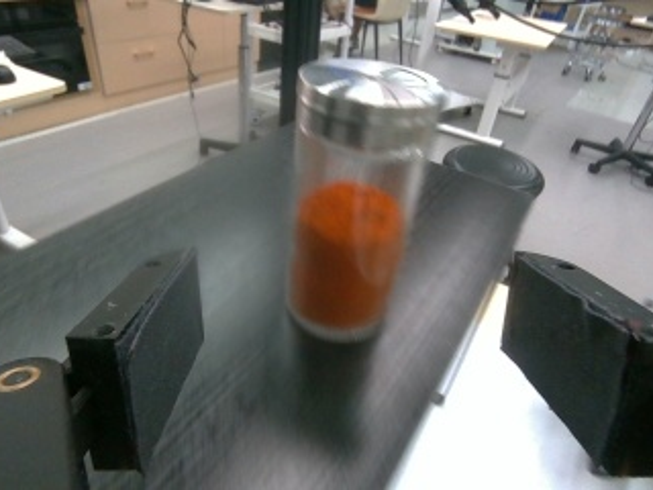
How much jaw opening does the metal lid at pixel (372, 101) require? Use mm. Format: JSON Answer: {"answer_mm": 43}
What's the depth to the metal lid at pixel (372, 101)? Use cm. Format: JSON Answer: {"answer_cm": 13.1}
